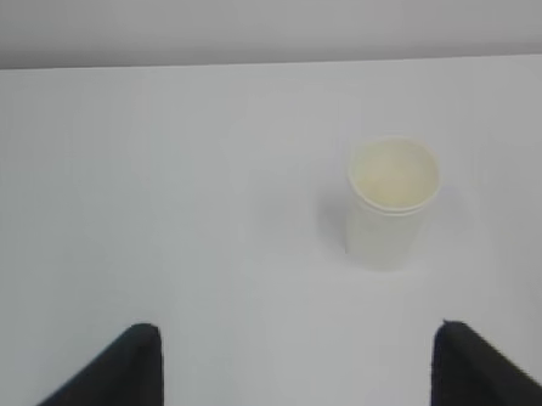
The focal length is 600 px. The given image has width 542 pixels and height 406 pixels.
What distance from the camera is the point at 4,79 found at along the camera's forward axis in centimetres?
63.3

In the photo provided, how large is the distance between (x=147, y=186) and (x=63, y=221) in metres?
0.076

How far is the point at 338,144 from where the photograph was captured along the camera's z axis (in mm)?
577

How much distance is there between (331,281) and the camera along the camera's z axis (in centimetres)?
46.8

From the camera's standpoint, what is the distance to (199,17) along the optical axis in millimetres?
643

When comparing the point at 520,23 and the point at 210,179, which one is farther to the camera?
the point at 520,23

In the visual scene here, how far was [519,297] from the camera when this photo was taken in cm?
46.0

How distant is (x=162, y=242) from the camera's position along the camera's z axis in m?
0.492

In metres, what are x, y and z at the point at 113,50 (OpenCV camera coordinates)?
(-0.173, -0.168, 0.670)

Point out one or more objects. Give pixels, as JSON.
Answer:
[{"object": "paper cup", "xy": [390, 201]}]

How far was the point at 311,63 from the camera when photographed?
0.664 meters

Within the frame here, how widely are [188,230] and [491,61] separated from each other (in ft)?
1.325

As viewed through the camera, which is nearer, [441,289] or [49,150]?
[441,289]

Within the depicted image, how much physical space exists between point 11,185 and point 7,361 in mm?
174

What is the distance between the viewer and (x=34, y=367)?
416mm

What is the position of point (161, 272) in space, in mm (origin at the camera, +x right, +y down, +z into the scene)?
(-86, 55, 471)

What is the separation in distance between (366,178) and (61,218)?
10.06 inches

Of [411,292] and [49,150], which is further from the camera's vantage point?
[49,150]
